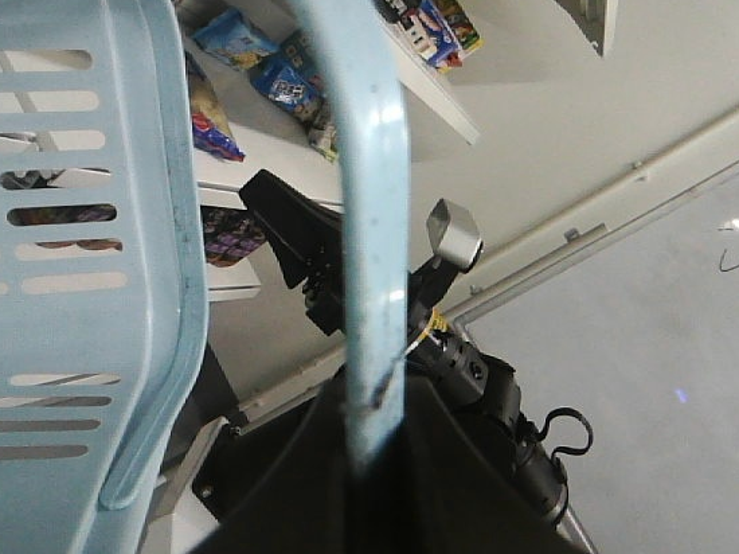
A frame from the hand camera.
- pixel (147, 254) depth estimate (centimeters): 29.7
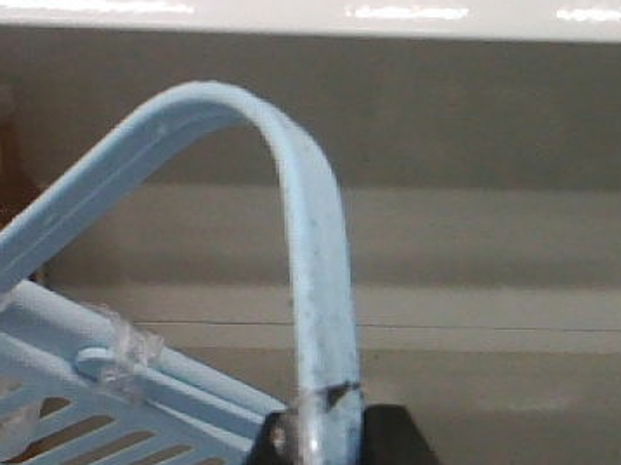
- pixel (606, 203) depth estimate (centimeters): 60.0
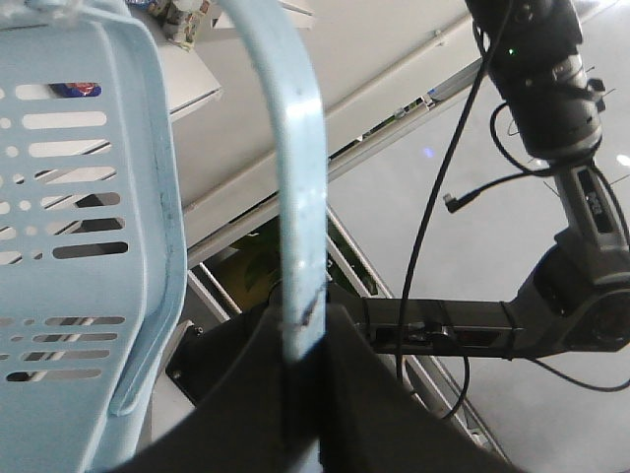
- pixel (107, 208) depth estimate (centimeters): 28.7
